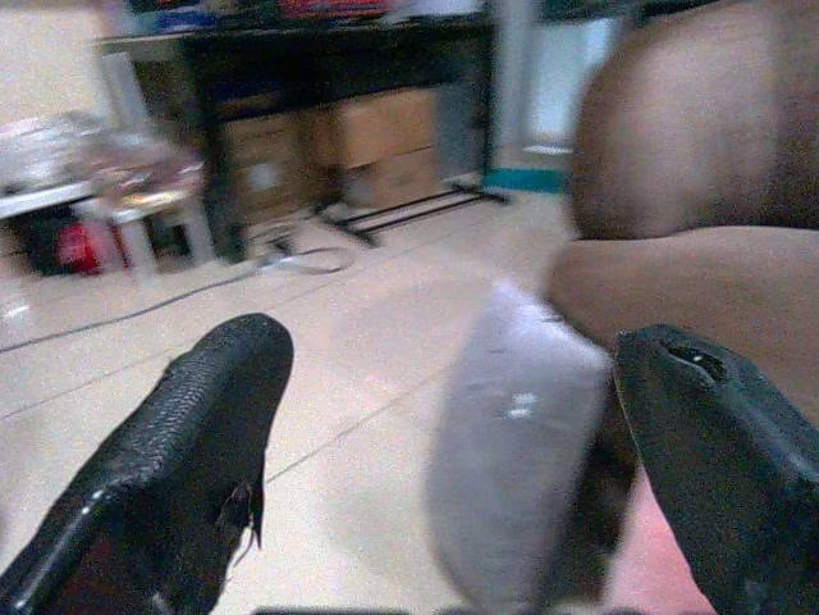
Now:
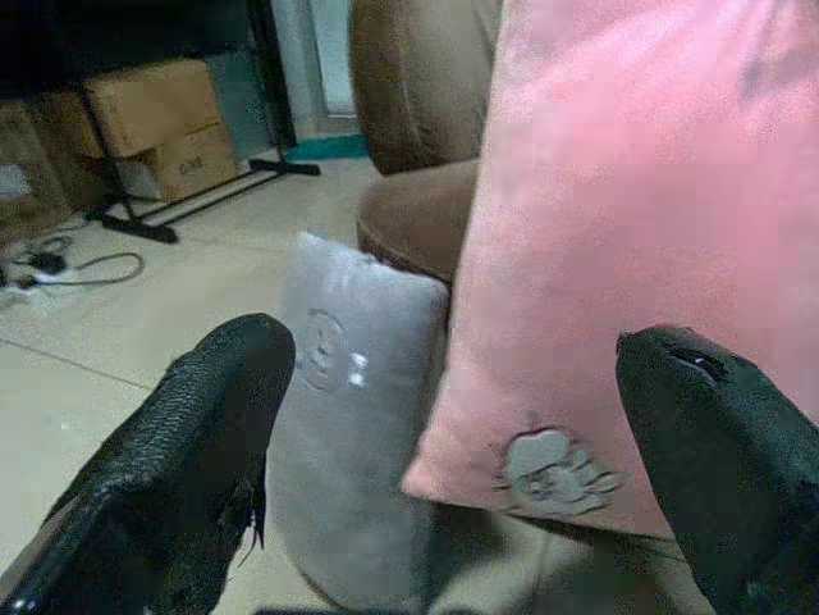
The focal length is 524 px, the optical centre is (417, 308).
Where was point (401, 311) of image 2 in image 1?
[571, 370]
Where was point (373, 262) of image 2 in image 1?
[554, 320]
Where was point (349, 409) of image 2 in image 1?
[512, 435]
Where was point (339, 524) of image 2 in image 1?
[481, 524]
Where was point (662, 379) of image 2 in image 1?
on the gripper
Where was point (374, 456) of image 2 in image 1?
[522, 478]
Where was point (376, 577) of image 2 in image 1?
[501, 577]
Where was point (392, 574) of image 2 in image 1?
[514, 579]
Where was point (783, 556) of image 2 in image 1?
on the gripper
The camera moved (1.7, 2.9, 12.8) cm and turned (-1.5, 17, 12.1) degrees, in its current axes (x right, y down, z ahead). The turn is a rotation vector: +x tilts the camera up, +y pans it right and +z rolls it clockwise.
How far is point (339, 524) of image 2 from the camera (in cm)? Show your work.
Match in image 1: (481, 524)
Lens distortion: small
With the camera's turn undone = (481, 524) rotated by (1.5, -17, -12.1) degrees = (368, 506)
Disparity in x = 368 - 339 = 29 px
Pixels from centre = 368 - 417 = -49 px
Depth = (focal length * move right - pixels from centre * move ahead) / disparity = (524 * 1.7 - (-49) * 12.8) / 29 = (890.8 - (-627.2)) / 29 = 1518 / 29 = 52.3 cm
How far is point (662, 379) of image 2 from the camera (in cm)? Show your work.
Match in image 1: it moves with the camera, so can't triangulate
Depth by eye ~ 8.7 cm
